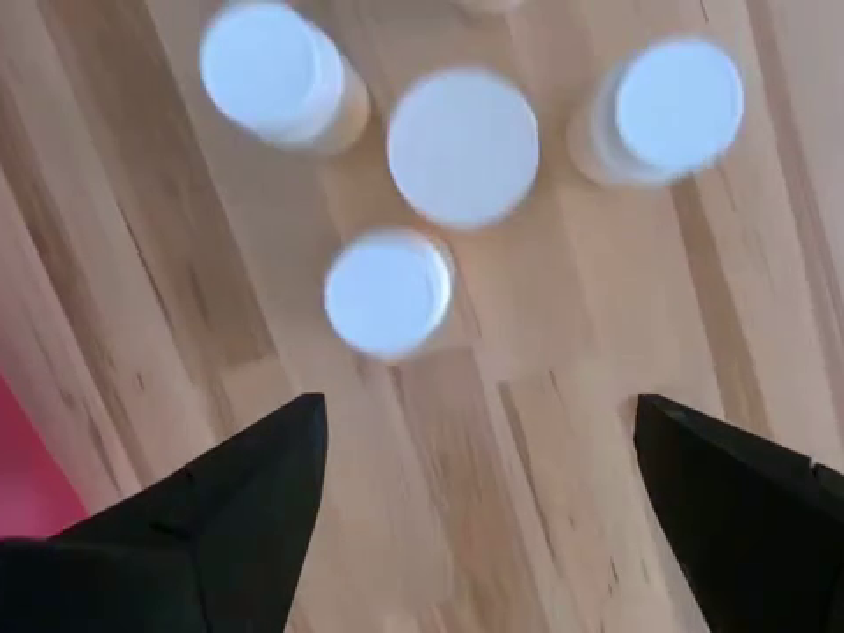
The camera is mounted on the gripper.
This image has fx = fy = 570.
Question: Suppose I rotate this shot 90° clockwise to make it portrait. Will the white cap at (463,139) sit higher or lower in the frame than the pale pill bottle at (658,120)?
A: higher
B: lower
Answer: A: higher

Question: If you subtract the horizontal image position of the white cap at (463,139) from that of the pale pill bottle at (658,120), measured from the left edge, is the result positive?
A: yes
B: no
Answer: A: yes

